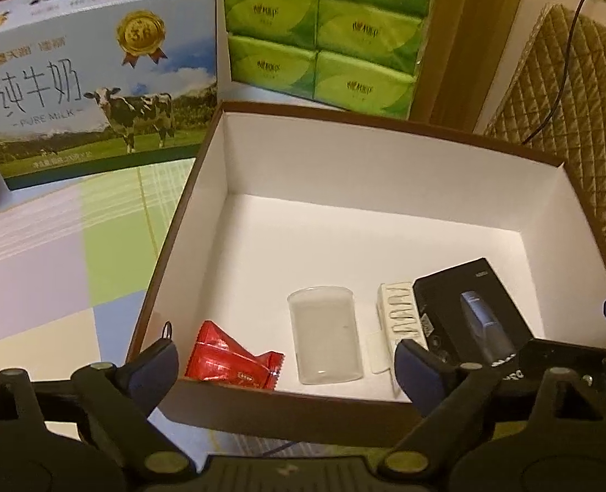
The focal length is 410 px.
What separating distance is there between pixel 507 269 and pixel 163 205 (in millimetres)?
373

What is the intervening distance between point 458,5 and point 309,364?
27.22 inches

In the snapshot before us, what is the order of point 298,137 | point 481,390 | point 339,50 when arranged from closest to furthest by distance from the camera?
point 481,390 → point 298,137 → point 339,50

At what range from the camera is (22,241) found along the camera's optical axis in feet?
1.20

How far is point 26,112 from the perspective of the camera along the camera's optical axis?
1.113ft

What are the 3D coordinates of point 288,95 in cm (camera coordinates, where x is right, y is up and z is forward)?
(-1.9, 21.3, 55.6)

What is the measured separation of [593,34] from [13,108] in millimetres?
910

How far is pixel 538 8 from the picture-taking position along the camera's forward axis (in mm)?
667

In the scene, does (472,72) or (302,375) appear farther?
(472,72)

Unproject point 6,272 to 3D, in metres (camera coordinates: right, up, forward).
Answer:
(-0.302, -0.027, 0.339)

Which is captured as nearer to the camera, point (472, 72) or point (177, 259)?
point (177, 259)

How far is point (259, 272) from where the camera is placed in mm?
373

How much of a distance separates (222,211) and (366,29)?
0.28m

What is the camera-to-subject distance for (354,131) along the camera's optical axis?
35.4cm

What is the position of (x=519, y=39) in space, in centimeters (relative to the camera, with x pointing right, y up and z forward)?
(49.0, 46.0, 74.3)

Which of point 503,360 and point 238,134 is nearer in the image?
point 503,360

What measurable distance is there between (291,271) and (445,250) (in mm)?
163

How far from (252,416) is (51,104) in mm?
355

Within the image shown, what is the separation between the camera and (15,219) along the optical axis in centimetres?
38.1

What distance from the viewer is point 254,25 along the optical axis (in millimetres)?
482

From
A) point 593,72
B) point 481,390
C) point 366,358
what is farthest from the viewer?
point 593,72

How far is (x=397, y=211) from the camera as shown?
42.7 cm

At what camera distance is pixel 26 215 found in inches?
15.21
